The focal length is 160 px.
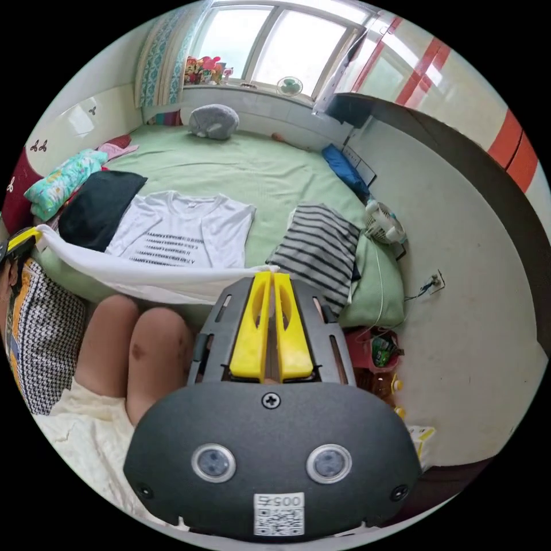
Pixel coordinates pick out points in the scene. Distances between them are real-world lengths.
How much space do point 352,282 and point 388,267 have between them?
32.9 centimetres

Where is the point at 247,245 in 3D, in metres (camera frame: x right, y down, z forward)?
(-0.103, -0.115, 0.533)

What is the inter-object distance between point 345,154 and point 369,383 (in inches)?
81.13

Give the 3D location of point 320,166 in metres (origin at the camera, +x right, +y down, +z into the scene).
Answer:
(0.365, -0.947, 1.132)

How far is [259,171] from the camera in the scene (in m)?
0.82

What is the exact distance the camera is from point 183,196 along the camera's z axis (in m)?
0.56

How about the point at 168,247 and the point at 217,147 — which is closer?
the point at 168,247

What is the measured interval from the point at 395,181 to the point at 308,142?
0.99m

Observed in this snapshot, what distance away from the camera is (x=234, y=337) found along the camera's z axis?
0.07 metres

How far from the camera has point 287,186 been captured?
2.597 feet

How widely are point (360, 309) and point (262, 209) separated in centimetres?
57.0

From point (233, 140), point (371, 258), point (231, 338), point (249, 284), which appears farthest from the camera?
point (233, 140)

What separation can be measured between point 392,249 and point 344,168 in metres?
0.81

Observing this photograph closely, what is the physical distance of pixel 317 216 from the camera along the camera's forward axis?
56.4 centimetres

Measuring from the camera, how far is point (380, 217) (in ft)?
2.28

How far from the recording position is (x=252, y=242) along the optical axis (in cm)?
54.7

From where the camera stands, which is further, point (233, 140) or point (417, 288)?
point (233, 140)

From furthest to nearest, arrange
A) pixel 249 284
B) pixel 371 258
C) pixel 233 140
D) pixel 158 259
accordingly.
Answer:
1. pixel 233 140
2. pixel 371 258
3. pixel 158 259
4. pixel 249 284

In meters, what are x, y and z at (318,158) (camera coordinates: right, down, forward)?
(0.390, -1.143, 1.246)

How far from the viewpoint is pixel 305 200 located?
2.540 ft

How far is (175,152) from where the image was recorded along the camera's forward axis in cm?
73.9

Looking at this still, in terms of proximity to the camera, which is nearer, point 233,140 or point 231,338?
point 231,338

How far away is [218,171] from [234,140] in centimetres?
68.3
